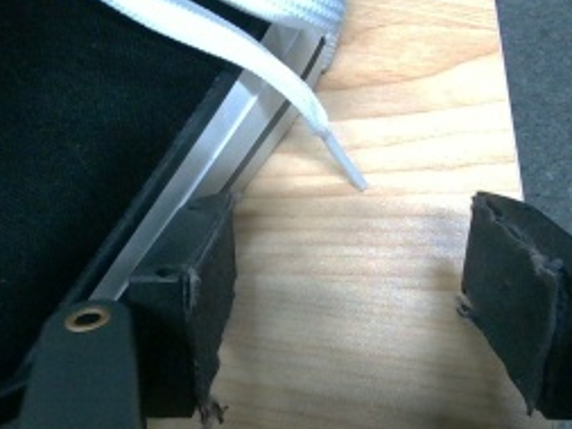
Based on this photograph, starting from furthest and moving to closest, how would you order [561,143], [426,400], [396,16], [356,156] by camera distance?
[561,143], [396,16], [356,156], [426,400]

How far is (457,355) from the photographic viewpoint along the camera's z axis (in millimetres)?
100

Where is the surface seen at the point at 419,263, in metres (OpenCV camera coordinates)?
(0.030, 0.011, 0.110)

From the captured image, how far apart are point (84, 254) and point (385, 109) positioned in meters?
0.089

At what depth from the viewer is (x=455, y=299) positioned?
106 mm

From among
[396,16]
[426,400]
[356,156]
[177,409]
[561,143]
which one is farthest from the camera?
[561,143]

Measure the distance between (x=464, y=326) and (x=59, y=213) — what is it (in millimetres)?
80

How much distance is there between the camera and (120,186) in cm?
8.2

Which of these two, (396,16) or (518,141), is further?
(518,141)

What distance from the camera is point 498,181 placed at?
0.395 ft

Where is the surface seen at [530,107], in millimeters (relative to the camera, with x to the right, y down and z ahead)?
(462, -203, 908)

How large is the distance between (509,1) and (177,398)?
122.2 centimetres

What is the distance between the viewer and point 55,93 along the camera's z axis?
75 mm

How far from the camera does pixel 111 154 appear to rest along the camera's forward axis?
0.081 metres

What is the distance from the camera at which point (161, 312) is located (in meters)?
0.065

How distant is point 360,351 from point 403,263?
0.023m

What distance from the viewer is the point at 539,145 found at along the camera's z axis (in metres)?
0.864

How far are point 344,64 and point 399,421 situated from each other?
0.097 m

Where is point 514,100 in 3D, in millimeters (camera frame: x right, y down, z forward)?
(436, -218, 918)

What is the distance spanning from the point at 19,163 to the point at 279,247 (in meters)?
0.059

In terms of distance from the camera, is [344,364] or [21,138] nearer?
[21,138]

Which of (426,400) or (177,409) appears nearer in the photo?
(177,409)

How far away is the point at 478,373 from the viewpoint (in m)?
0.098
